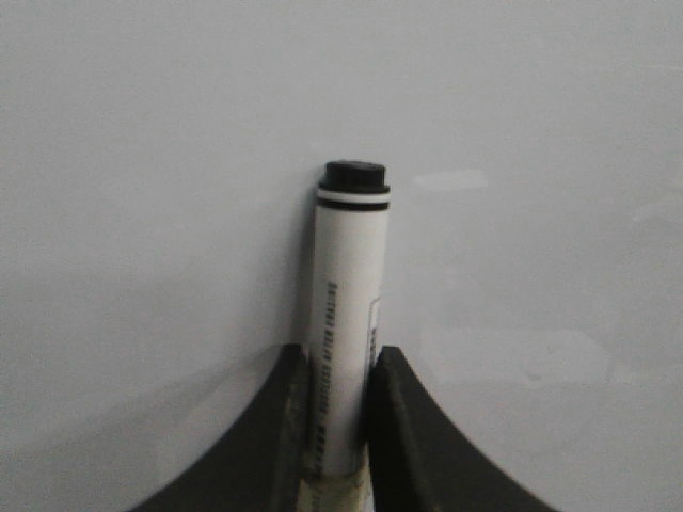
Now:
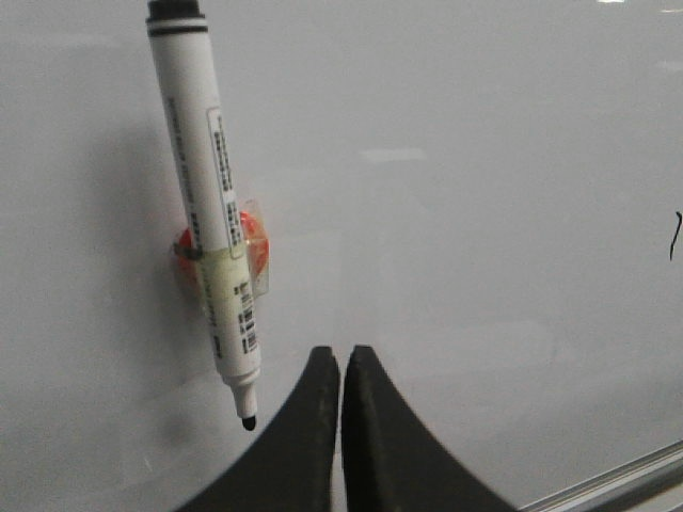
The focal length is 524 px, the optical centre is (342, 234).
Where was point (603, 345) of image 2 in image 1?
out of view
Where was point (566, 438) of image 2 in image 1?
out of view
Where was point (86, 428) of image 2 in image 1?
out of view
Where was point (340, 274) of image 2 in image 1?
hidden
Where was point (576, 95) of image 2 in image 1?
out of view
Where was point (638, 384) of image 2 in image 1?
out of view
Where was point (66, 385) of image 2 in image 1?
out of view
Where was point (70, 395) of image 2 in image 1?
out of view
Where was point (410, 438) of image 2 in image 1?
on the gripper
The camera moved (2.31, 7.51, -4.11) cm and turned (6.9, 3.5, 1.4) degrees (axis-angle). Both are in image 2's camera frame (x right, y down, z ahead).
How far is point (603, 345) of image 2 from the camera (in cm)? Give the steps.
Same point in image 1: out of view, so can't triangulate
Depth by eye ~ 29.7 cm
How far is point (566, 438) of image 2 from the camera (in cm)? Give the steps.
Same point in image 1: out of view, so can't triangulate
Depth by eye ~ 30.3 cm
